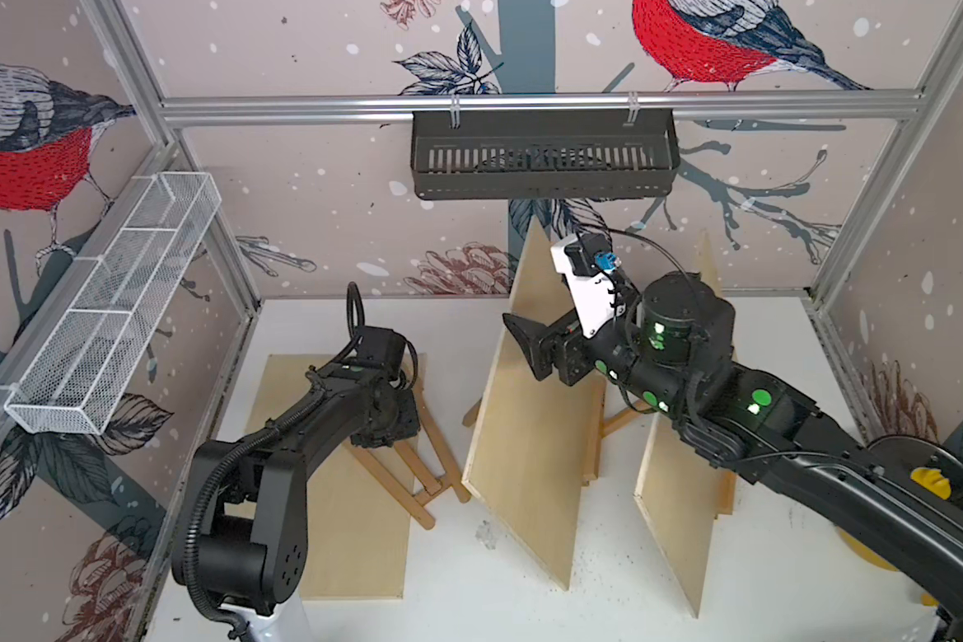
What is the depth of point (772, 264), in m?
1.219
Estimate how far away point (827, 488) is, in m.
0.450
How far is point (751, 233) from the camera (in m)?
1.158
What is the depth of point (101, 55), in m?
0.846
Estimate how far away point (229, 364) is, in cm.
119.1
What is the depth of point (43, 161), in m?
0.749
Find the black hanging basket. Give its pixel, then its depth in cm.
(451, 159), 94.9 cm
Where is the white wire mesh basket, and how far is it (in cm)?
(78, 375), 72.0 cm
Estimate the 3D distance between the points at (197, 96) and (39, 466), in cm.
58.7
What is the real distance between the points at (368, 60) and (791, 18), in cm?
62.8
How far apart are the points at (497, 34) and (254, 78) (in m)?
0.380
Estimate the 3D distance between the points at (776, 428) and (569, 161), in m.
0.720
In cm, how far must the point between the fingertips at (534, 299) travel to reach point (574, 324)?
10.1
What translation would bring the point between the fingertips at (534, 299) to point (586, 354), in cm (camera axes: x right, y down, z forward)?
4.7, 5.9, -7.6
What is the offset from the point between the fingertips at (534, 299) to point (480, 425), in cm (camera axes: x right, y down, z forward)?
-5.9, 13.9, 1.2
